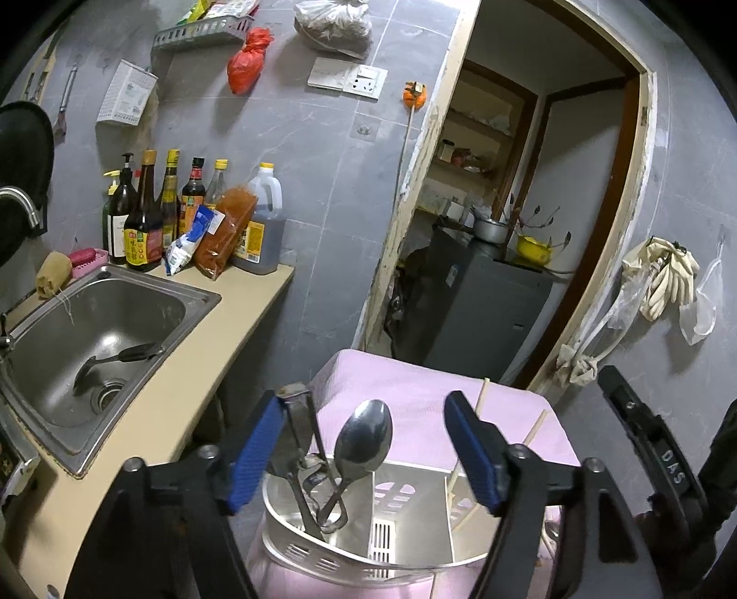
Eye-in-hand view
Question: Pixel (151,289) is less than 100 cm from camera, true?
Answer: Yes

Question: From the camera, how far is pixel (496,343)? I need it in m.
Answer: 1.255

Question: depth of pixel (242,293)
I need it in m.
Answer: 0.531

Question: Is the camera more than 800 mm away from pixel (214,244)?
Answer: No

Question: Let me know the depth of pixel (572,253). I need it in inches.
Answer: 40.7

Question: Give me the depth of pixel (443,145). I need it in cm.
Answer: 161.2

